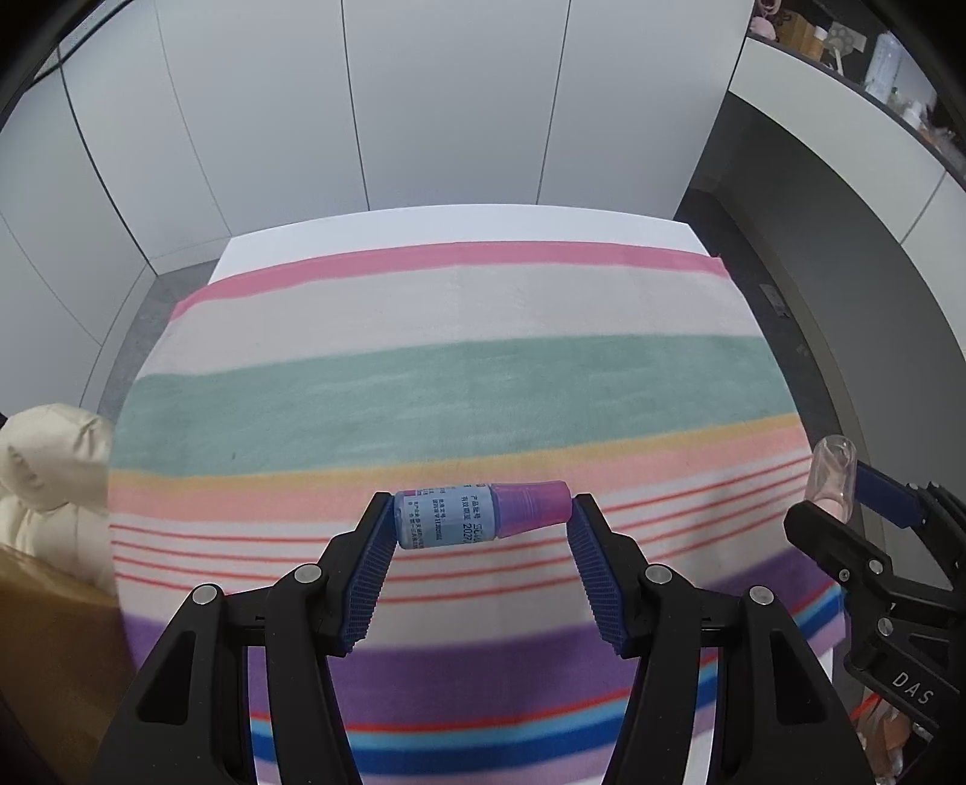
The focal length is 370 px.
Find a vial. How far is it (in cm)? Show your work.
Position in the image: (457, 513)
Edge pixels: (480, 484), (485, 540)
Size in the image = √((485 - 480)² + (540 - 484)²) = 56 px
Actual size ≈ 1.8 cm
Depth = focal length · actual size / size in the image = 370 · 1.8 / 56 = 11.9 cm
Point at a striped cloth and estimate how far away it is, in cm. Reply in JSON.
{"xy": [293, 390], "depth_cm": 24.0}
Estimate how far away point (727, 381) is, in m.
0.265
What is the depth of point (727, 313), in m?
0.302
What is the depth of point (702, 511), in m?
0.215
